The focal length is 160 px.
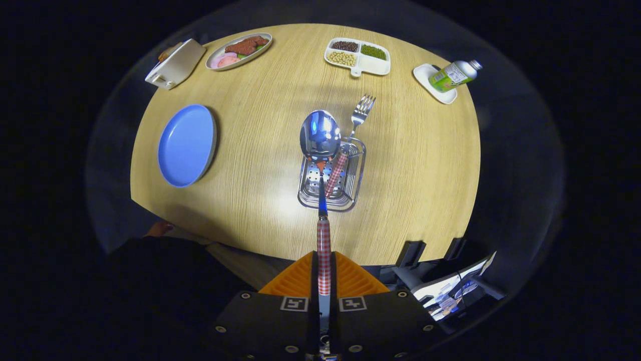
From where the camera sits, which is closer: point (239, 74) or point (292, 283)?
point (292, 283)

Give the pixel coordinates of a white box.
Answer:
(175, 63)

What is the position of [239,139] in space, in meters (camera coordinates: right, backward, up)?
(-0.167, -0.277, 0.106)

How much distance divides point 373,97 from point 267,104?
214 mm

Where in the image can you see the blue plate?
(186, 145)

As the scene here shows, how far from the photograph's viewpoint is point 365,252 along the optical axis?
30.3cm

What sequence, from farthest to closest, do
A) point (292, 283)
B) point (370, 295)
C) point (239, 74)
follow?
point (239, 74) → point (292, 283) → point (370, 295)

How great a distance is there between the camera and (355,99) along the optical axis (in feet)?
0.91

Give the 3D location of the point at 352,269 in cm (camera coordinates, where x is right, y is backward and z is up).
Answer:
(2.0, -10.4, -6.9)

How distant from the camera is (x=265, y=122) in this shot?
275 mm

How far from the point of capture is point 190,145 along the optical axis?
0.27 metres

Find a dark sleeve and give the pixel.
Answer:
(150, 260)

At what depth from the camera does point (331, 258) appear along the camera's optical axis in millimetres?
128

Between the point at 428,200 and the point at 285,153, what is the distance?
0.30 m

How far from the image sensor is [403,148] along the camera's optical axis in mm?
284

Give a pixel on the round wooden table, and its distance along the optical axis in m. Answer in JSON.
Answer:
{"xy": [410, 165], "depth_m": 0.287}

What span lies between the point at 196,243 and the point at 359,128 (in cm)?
43.4

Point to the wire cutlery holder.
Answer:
(350,193)

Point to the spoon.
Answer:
(320,134)

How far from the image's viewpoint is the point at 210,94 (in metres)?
0.26

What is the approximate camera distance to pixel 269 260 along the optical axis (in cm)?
31.2

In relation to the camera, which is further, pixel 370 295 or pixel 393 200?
pixel 393 200

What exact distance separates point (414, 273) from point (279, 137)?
923mm
